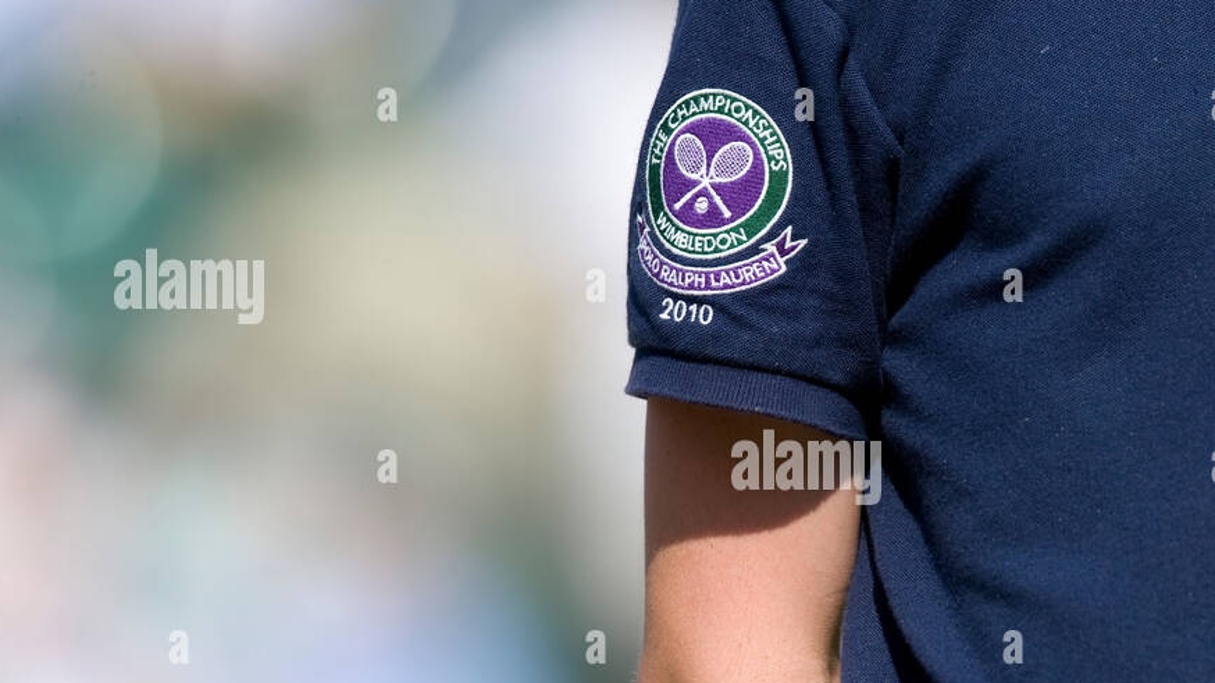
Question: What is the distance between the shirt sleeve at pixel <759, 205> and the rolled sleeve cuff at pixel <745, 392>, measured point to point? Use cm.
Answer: Close to 9.2 centimetres.

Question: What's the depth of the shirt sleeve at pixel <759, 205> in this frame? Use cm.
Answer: 141.4 centimetres.

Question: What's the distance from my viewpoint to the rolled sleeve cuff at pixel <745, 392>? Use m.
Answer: I'd estimate 1.403 metres.

